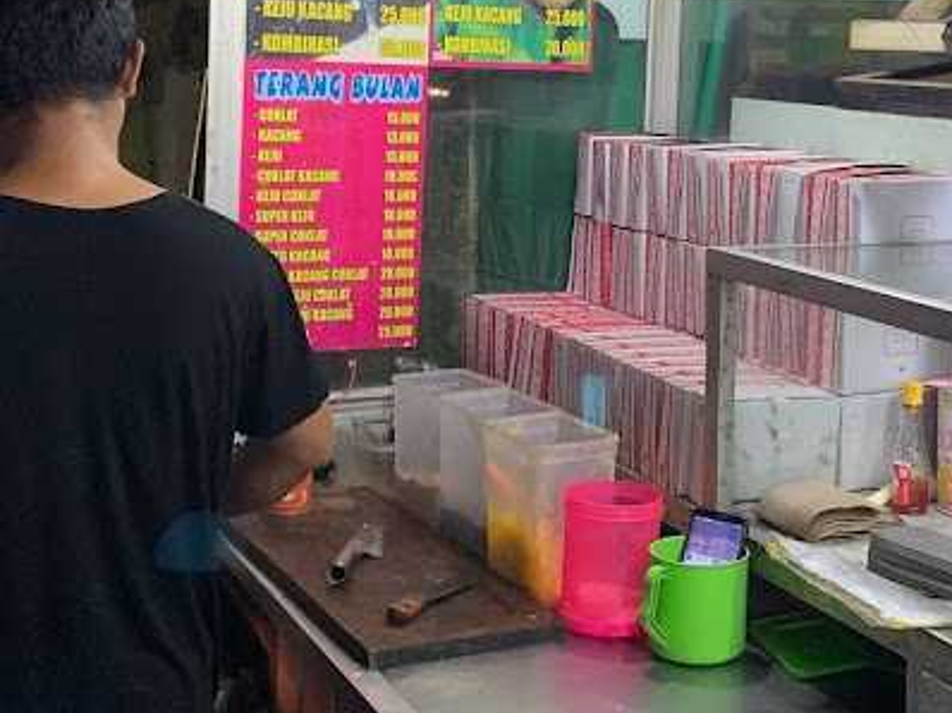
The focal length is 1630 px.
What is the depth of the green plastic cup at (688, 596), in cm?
230.1
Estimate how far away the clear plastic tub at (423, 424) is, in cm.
306.4
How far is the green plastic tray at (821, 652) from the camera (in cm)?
235.9
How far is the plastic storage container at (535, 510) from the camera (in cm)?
260.2
